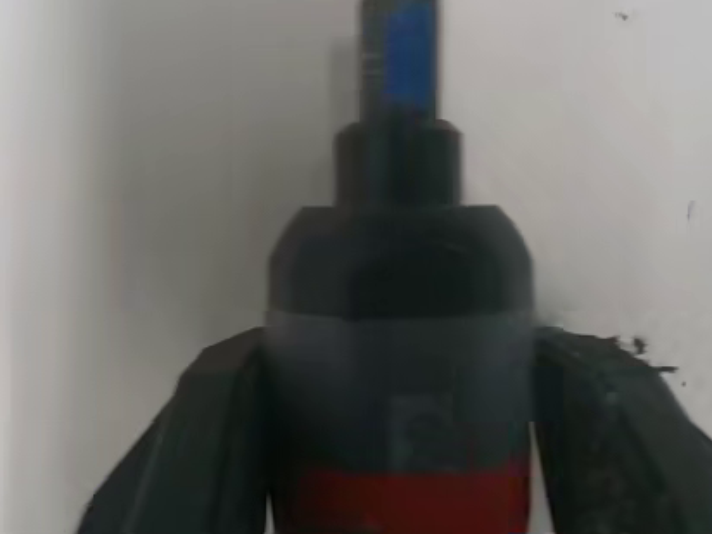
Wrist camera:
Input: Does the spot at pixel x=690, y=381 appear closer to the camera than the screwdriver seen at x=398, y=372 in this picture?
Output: No
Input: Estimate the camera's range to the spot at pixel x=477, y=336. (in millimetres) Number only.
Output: 78
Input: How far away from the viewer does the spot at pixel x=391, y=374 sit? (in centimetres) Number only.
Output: 7.7
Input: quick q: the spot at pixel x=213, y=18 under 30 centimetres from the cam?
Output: Yes
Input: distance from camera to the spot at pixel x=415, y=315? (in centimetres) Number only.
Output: 7.7
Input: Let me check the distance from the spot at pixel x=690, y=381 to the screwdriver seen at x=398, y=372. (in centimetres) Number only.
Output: 6.3
